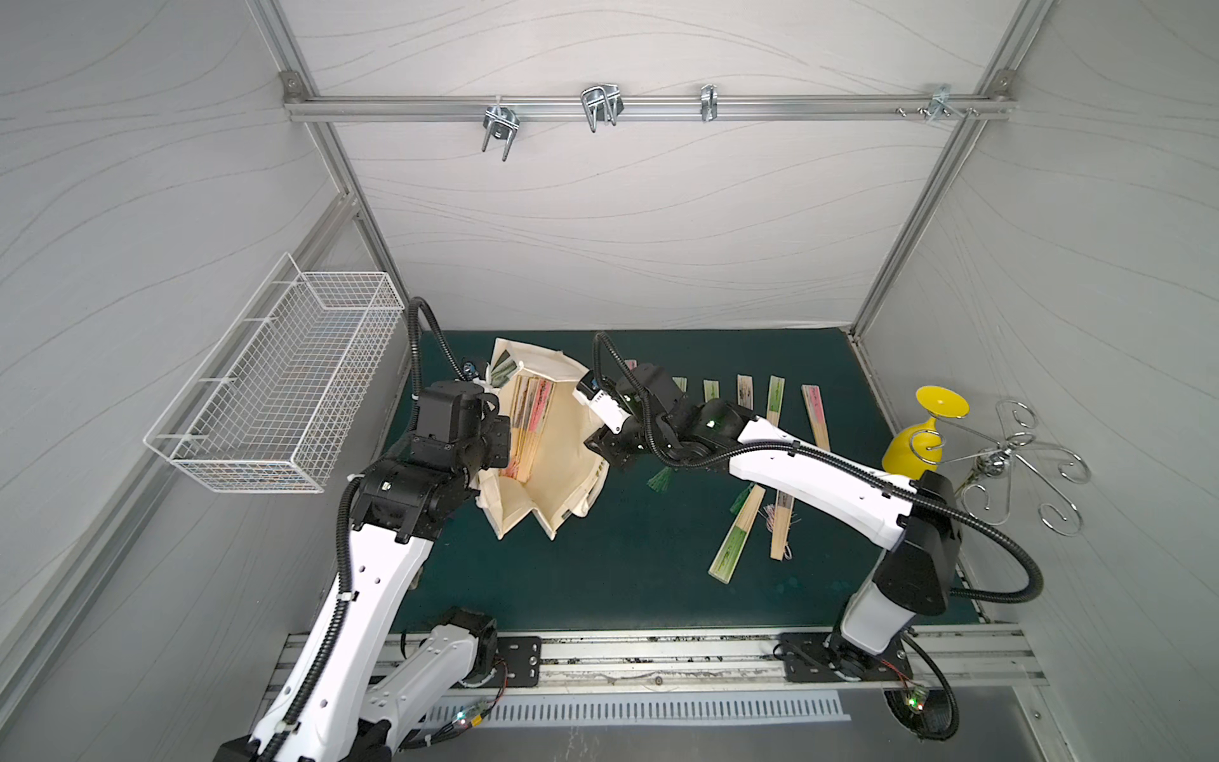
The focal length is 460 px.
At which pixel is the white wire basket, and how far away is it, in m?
(333, 334), 0.792 m
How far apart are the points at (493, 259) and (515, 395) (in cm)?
35.7
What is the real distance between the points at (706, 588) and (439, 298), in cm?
92.1
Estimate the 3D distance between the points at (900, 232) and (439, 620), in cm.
118.5
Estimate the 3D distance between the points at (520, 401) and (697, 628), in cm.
51.8
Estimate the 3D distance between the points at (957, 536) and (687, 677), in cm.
48.2
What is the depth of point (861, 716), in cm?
71.1
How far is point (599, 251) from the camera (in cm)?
106.1
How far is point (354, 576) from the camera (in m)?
0.412
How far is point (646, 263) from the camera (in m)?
1.105
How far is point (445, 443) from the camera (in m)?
0.487
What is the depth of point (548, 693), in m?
0.734
